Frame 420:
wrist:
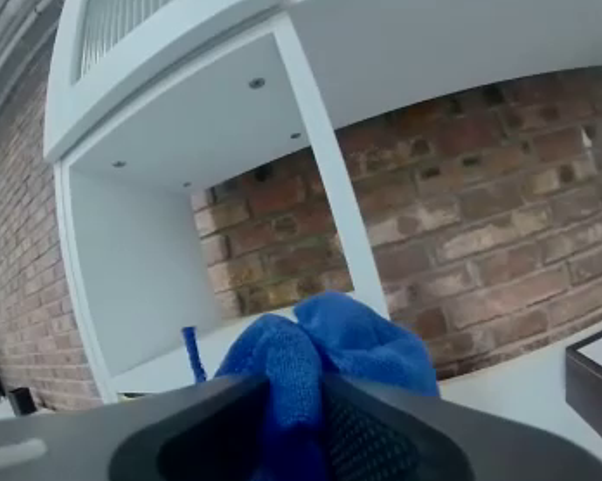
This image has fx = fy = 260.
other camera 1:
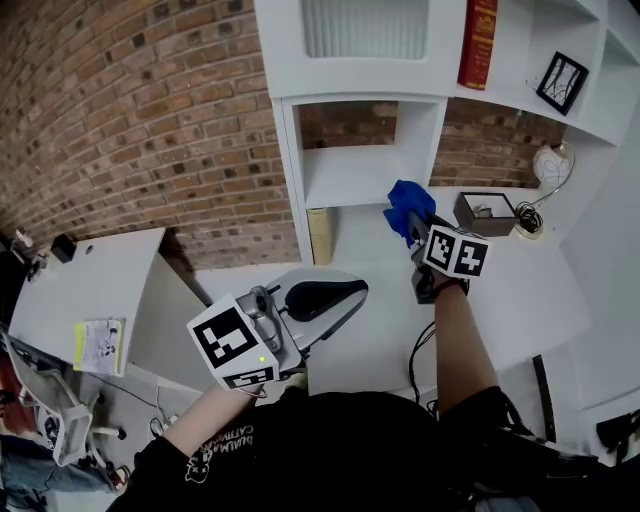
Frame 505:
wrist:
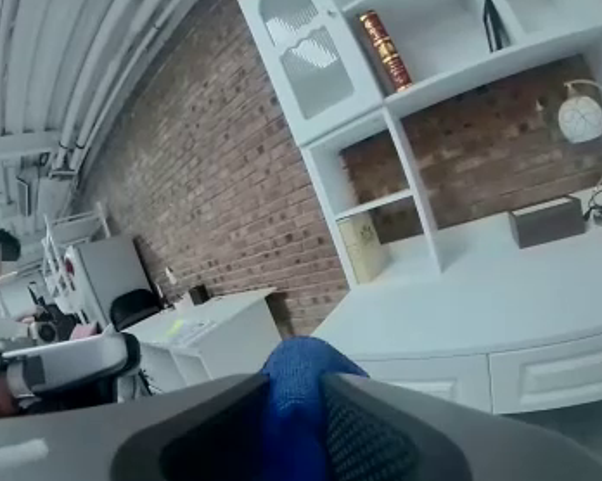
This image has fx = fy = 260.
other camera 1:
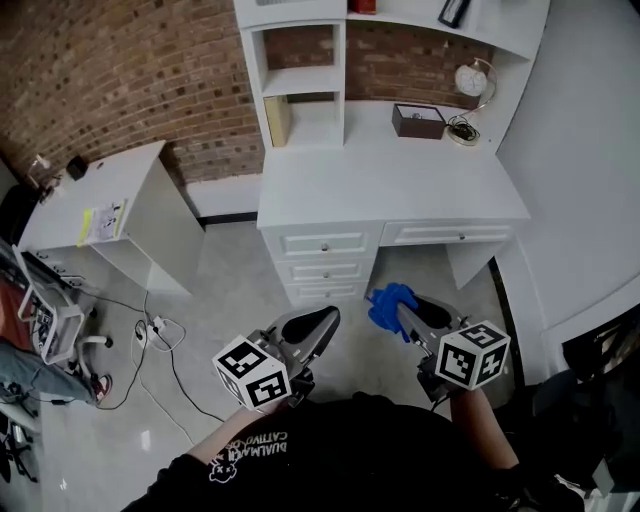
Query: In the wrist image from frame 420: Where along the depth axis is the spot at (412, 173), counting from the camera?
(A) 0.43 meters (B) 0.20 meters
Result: A
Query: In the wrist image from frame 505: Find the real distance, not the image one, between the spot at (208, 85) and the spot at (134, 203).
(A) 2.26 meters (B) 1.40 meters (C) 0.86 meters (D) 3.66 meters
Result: B
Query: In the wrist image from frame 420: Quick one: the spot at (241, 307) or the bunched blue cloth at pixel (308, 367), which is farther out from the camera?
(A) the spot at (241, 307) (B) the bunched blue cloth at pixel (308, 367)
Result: A
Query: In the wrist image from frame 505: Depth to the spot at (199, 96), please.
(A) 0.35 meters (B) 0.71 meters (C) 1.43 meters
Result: C
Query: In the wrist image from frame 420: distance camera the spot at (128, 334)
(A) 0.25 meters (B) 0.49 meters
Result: A
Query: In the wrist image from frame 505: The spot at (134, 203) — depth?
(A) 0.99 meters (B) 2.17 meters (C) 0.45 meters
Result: B
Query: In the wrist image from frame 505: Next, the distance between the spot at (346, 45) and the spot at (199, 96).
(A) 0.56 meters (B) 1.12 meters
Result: B
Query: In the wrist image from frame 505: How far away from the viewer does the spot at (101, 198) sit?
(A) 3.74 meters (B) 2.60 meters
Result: B
